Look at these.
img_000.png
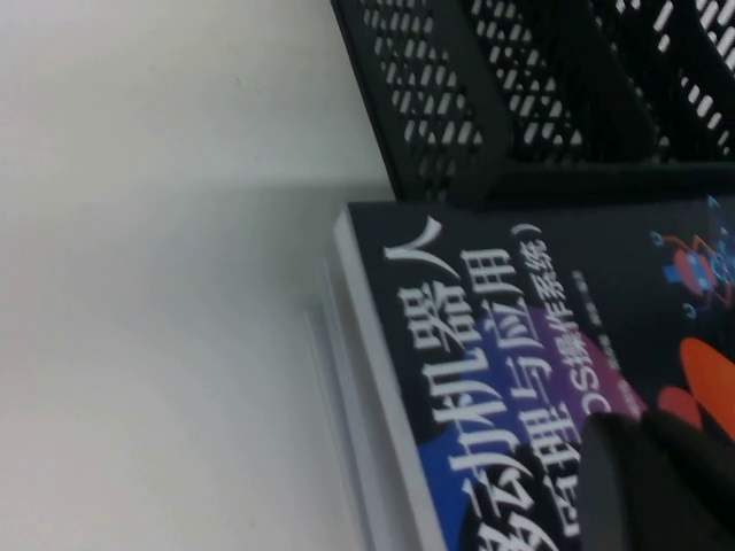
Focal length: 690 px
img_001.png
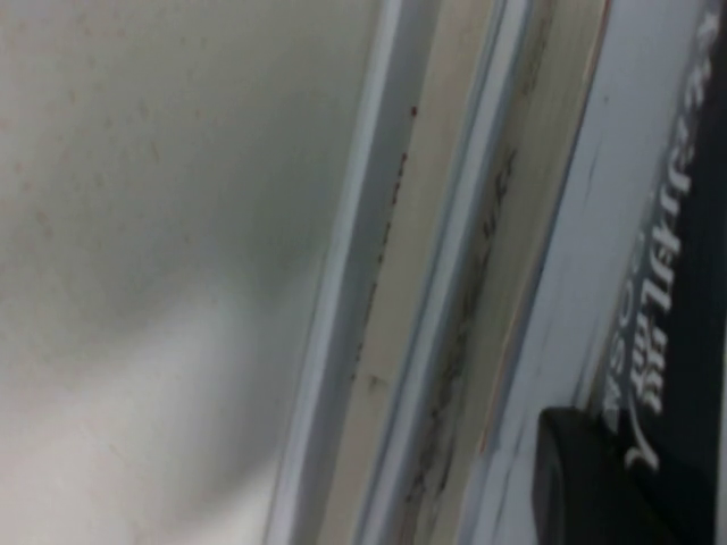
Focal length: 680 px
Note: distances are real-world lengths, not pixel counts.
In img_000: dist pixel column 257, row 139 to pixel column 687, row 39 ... 32.0 cm.
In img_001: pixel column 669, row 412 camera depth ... 9.4 cm.
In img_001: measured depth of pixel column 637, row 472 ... 9.8 cm.
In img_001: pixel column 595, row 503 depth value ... 8.0 cm.
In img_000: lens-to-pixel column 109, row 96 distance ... 40.4 cm.
